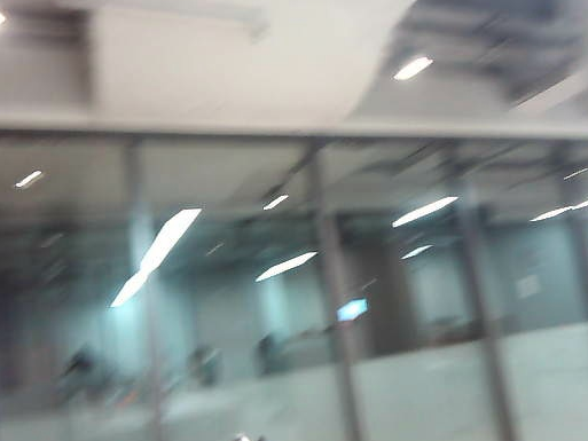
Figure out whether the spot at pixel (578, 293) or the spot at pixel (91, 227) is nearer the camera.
the spot at pixel (91, 227)
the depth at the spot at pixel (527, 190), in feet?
13.1 ft
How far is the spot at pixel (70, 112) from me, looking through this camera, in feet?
8.7 ft
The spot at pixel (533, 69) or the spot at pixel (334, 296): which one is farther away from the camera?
the spot at pixel (533, 69)
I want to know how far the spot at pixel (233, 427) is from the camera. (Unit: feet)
9.1 ft
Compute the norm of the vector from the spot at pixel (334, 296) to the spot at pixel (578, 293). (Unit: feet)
6.5 ft
